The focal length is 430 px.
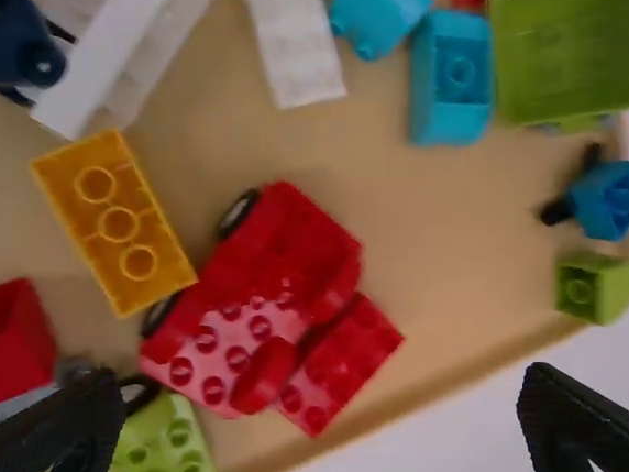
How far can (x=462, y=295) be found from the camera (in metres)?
0.236

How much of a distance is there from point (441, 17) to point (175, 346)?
0.180 metres

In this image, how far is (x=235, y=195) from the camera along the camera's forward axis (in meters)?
0.194

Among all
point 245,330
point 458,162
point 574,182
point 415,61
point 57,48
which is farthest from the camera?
point 574,182

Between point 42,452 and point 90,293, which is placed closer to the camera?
point 42,452

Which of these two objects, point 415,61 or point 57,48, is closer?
point 57,48

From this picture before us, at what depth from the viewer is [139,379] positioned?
18.7 centimetres

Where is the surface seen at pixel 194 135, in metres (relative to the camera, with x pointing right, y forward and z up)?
(-0.052, 0.186, 0.043)

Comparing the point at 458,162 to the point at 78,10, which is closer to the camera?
the point at 78,10

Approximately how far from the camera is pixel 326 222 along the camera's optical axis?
186mm

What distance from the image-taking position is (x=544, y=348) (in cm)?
25.3

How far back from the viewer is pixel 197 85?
0.183 metres

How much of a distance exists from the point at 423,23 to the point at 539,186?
11.6 centimetres

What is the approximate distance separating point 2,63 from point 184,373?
0.125 meters

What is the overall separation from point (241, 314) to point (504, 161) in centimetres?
16.3

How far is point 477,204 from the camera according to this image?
0.232m

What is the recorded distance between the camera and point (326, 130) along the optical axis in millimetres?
202

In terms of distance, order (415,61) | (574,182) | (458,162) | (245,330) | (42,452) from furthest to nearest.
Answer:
(574,182) > (458,162) > (415,61) > (245,330) > (42,452)

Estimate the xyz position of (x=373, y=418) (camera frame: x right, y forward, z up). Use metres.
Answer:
(0.031, 0.226, -0.096)

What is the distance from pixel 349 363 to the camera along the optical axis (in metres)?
0.197

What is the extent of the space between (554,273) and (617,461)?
213 mm

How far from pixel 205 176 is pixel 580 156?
8.46 inches

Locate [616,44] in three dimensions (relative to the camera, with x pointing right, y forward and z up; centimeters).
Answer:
(13.2, 18.4, 8.4)
